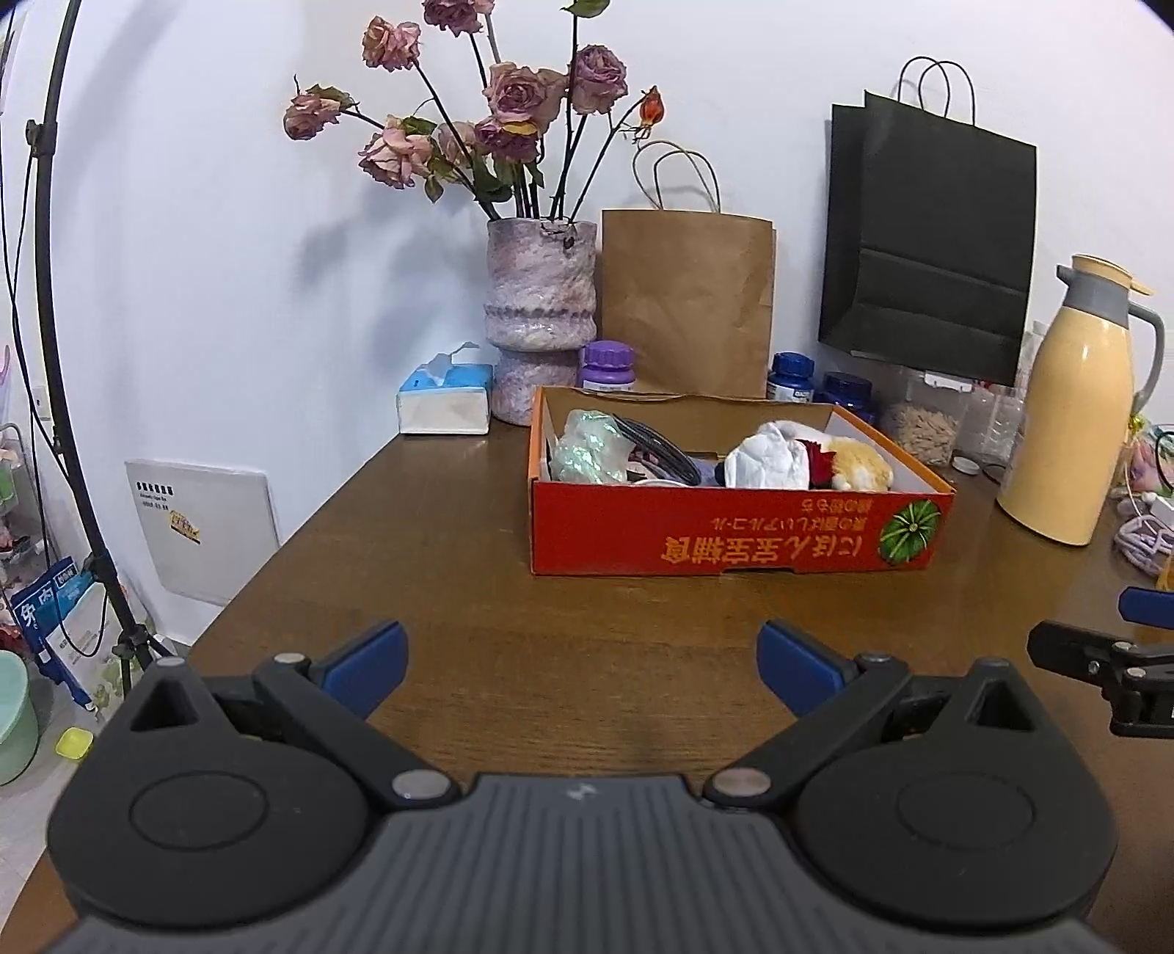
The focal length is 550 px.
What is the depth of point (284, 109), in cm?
56.9
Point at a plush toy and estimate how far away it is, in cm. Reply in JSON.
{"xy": [858, 468], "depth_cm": 38.3}
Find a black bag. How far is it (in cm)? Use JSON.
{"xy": [931, 200], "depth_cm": 47.0}
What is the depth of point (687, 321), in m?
0.596
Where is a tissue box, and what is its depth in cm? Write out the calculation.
Location: (450, 405)
Edge pixels: (444, 376), (445, 434)
Size in the image = √((445 − 444)² + (434 − 376)²) = 58 px
Real size ≈ 6.4 cm
Depth = focal length × real size ÷ size in the image = 550 × 6.4 ÷ 58 = 60.7 cm
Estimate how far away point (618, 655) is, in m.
0.297
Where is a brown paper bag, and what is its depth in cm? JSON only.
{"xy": [687, 282], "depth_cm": 58.1}
